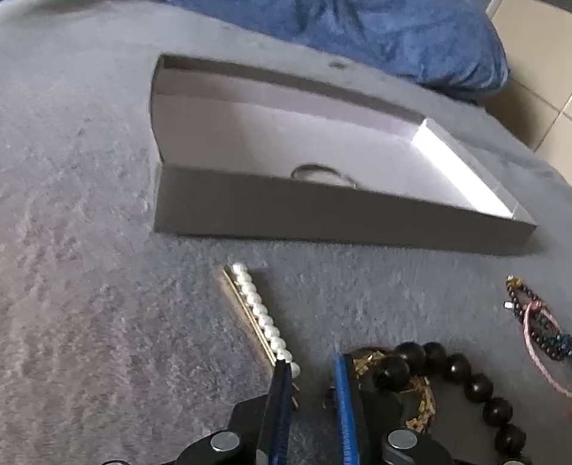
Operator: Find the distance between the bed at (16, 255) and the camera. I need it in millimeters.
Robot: 124 mm
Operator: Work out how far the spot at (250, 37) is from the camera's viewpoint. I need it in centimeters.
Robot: 62.1 cm
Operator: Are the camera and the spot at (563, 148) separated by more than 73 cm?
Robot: yes
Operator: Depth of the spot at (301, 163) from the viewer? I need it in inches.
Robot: 10.2 in
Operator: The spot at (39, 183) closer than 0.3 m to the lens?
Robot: yes
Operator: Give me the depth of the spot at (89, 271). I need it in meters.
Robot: 0.133 m
